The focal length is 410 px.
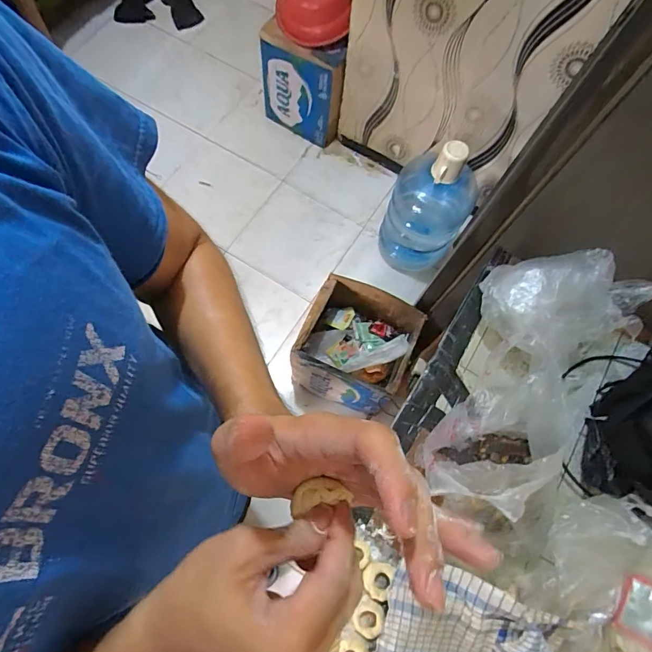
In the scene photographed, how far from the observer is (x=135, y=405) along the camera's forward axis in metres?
0.24

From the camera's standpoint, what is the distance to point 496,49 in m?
1.24

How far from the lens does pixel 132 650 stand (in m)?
0.21

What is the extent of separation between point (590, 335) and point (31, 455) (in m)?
0.72

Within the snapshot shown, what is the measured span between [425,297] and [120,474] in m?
1.05

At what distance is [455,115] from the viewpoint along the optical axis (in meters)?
1.44

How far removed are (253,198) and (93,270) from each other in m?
1.65

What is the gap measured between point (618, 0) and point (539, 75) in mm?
221

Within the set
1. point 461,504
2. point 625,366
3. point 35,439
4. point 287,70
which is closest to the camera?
point 35,439

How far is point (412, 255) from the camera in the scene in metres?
1.56

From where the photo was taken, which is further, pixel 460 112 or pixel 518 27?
pixel 460 112

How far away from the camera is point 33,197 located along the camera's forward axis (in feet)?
0.62

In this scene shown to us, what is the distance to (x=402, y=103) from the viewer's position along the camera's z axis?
1.54m

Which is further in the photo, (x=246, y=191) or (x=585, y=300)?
(x=246, y=191)

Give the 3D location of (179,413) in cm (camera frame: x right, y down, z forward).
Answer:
(-11.4, 6.8, 30.7)

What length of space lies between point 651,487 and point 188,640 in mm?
701

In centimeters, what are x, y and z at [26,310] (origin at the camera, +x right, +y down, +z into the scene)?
(-12.9, -0.6, 17.2)

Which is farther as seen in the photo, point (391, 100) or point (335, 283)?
point (391, 100)

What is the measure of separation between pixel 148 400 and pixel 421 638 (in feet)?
1.58

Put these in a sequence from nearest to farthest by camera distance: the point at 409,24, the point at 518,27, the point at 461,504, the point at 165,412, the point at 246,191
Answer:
the point at 165,412 → the point at 461,504 → the point at 518,27 → the point at 409,24 → the point at 246,191

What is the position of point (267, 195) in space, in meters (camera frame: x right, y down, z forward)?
(-0.250, -0.539, 1.771)

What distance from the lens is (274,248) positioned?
5.476 feet

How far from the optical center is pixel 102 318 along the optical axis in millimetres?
215
